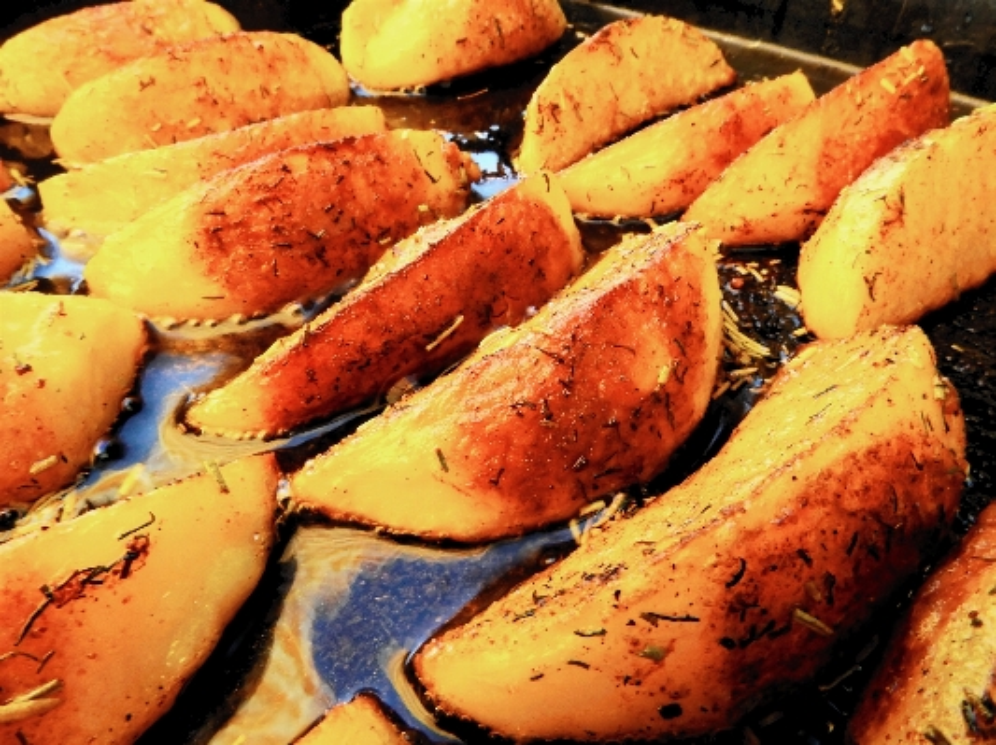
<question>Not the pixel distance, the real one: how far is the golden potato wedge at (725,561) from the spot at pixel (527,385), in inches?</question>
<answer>Approximately 1.6 inches.</answer>
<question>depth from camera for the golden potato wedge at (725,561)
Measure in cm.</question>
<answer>Depth: 15.0 centimetres.</answer>
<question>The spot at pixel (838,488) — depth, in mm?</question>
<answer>Roughly 155 millimetres.</answer>
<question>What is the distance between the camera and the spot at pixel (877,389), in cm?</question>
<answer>Roughly 16.3 centimetres.</answer>
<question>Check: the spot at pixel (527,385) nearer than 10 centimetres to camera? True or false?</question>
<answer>False</answer>
